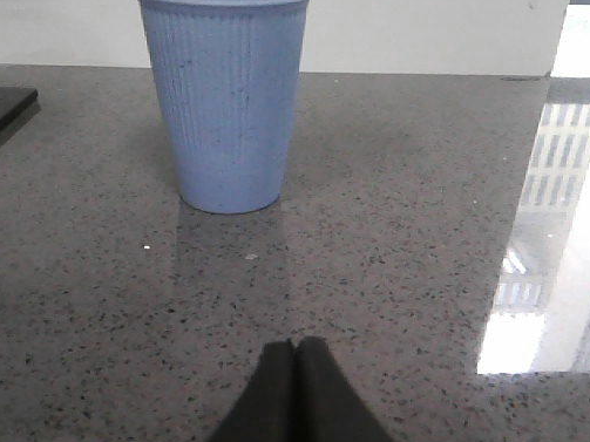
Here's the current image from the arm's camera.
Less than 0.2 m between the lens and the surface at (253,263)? no
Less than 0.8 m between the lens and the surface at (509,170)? yes
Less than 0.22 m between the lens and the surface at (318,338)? yes
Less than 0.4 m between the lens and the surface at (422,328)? yes
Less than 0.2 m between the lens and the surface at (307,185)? no
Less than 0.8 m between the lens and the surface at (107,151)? yes
